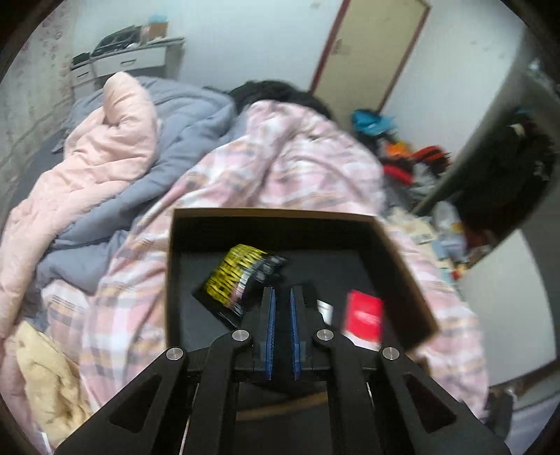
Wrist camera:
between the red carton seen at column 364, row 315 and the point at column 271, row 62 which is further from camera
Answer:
point at column 271, row 62
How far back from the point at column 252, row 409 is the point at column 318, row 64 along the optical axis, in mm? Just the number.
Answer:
1392
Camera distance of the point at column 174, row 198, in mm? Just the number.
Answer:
309
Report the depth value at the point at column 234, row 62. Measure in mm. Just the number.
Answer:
1408
